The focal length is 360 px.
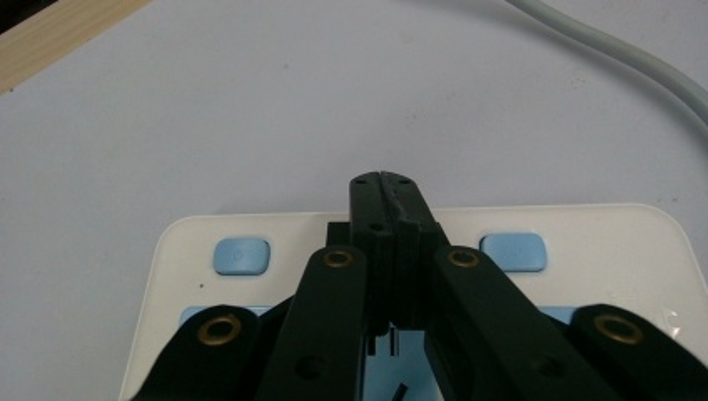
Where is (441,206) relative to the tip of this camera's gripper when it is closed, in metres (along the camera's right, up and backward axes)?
(0.026, 0.000, -0.037)

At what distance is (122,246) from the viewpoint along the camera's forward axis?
157 millimetres

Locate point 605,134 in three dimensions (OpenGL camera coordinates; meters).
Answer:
(0.108, 0.028, -0.154)

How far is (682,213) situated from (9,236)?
28.5cm

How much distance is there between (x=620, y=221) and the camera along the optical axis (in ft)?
0.357

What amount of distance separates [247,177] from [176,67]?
3.46 inches

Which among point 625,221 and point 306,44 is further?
point 306,44

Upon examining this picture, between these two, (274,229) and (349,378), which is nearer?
(349,378)

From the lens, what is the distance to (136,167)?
0.174m

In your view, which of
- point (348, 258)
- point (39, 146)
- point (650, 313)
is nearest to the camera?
point (348, 258)

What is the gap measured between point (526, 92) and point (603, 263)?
9.3cm

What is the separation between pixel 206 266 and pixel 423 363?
7.3cm

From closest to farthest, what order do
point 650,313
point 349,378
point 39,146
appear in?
point 349,378, point 650,313, point 39,146

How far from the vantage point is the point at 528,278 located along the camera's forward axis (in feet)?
0.344

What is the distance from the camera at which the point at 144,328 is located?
0.367 ft

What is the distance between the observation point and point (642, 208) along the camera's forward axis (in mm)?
110

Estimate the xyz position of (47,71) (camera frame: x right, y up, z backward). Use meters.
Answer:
(-0.179, 0.076, -0.210)

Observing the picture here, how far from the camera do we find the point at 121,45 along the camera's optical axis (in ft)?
0.696

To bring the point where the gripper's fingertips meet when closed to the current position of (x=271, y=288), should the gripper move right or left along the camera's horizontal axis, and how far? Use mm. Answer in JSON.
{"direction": "left", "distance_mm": 36}

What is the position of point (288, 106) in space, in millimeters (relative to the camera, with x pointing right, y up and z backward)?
(-33, 47, -179)

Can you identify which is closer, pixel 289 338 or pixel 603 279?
pixel 289 338

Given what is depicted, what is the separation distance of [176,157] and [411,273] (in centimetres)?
14.0

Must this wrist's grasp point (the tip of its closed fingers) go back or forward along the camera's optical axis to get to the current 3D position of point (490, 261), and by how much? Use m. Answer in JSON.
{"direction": "back", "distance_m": 0.037}

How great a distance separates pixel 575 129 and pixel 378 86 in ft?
0.298

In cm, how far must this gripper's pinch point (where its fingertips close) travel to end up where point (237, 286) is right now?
5.3

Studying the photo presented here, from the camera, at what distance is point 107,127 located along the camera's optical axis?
0.186 metres

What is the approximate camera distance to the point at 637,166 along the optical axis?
0.147 m
